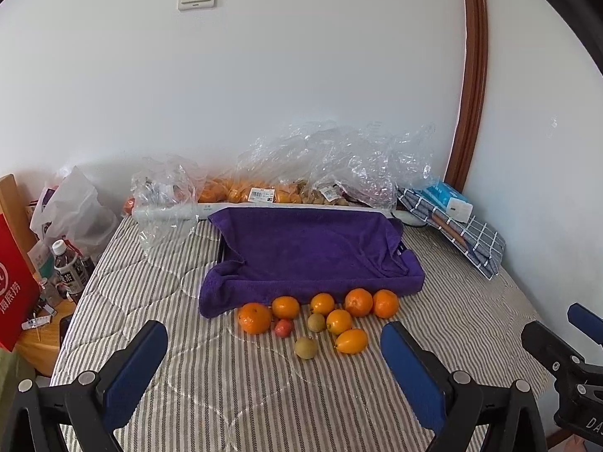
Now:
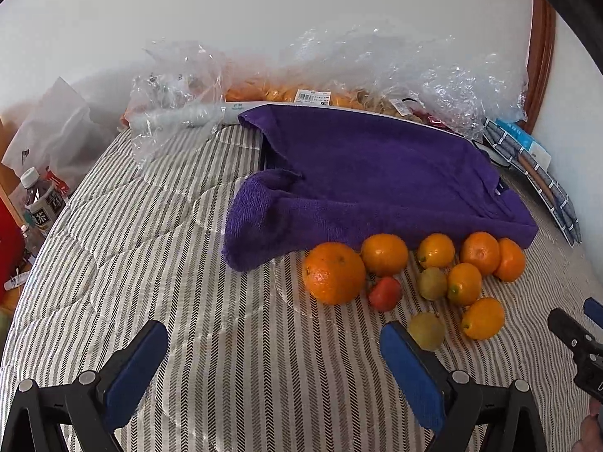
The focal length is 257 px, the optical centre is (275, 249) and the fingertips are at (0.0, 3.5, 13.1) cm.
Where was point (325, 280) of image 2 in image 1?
[248, 322]
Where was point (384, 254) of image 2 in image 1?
[285, 307]
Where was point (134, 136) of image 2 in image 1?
[138, 227]
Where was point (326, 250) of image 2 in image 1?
[248, 306]
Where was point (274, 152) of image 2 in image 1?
[228, 247]
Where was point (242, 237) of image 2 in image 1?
[207, 301]
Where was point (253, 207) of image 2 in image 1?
[212, 286]
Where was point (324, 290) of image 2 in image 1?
[248, 326]
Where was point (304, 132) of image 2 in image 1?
[251, 227]
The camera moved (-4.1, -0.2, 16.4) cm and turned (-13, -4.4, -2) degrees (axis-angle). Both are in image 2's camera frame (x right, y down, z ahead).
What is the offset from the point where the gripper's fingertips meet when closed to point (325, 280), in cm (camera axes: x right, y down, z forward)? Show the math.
Match in image 1: (248, 322)
Lens distortion: small
Corrected for the turn = (248, 322) rotated by (13, 4.4, 2) degrees = (267, 261)
Parallax in x = 267 - 325 = -58 px
Pixels from centre = 267 - 275 = -8 px
Depth = (focal length * move right - pixels from centre * move ahead) / parallax = (257 * (-4.1) - (-8) * 16.4) / (-58) = (-1053.7 - (-131.2)) / (-58) = -922.5 / (-58) = 15.9 cm
Right of the camera: about 3.2 cm
Down from the camera: about 2.0 cm
From the fingertips = (right, down, depth) - fingertips = (3.2, 2.0, 15.9) - (0.0, 3.5, 13.1) = (3.2, -1.5, 2.8) cm
Is that point where the fingertips would close? no
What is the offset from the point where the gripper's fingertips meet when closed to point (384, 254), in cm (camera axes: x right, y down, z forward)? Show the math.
Match in image 1: (285, 307)
Lens distortion: too large to triangulate
Depth by eye: about 16.4 cm
Right of the camera: about 7.5 cm
Down from the camera: about 0.3 cm
From the fingertips = (right, down, depth) - fingertips = (7.5, 0.3, 16.4) - (0.0, 3.5, 13.1) = (7.5, -3.2, 3.3) cm
Is that point where the fingertips would close? no
